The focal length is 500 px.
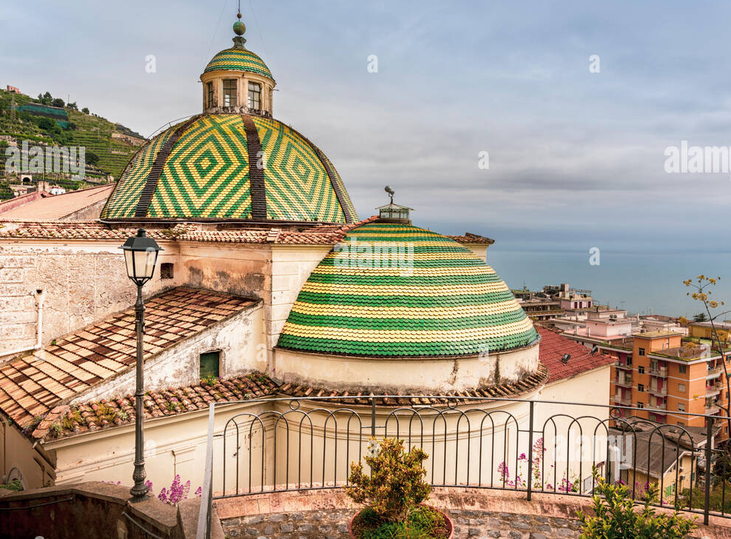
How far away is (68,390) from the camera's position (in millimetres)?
9189

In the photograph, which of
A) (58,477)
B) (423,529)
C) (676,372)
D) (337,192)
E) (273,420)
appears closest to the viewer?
(423,529)

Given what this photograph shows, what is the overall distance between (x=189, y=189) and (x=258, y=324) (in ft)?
22.2

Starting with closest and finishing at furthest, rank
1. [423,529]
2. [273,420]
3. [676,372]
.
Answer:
[423,529]
[273,420]
[676,372]

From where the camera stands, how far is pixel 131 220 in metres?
15.9

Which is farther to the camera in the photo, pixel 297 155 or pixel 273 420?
pixel 297 155

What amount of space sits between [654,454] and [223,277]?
77.8 feet

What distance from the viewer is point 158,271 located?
45.9 feet

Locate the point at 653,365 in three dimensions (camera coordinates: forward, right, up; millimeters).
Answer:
(38287, 22262, -7417)

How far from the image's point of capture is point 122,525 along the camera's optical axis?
233 inches

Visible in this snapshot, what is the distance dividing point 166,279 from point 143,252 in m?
8.25

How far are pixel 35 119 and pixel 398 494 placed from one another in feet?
243

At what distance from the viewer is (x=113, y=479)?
8.86 meters

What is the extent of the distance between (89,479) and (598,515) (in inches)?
318

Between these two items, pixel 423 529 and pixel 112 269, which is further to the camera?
pixel 112 269

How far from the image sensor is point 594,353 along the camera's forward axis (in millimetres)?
17121

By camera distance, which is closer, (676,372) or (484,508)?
(484,508)

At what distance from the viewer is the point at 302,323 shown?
1161 centimetres

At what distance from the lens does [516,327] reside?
12.5 metres

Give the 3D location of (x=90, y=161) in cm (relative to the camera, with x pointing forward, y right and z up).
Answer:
(5448, -2911, 1142)

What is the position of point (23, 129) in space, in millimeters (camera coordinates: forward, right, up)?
(57015, -37746, 15320)

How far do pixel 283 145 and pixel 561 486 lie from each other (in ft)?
45.6

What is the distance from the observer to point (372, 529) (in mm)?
4722
